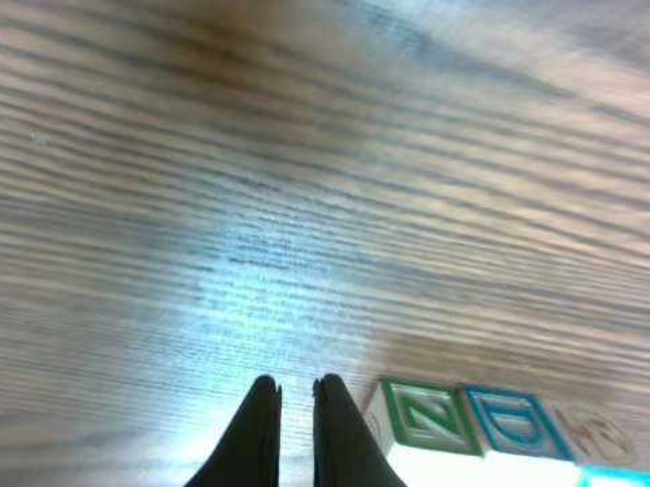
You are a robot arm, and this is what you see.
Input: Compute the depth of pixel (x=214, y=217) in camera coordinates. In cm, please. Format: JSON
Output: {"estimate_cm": 12.6}
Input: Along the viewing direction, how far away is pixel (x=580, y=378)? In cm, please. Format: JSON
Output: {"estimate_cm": 16.9}
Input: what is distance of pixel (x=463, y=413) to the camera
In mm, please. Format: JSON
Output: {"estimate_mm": 156}
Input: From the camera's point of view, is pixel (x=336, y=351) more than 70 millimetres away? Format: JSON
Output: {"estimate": true}
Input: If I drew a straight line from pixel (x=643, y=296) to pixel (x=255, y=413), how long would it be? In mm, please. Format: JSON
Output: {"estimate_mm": 141}
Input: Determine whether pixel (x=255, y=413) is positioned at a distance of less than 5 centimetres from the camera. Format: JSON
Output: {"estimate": false}
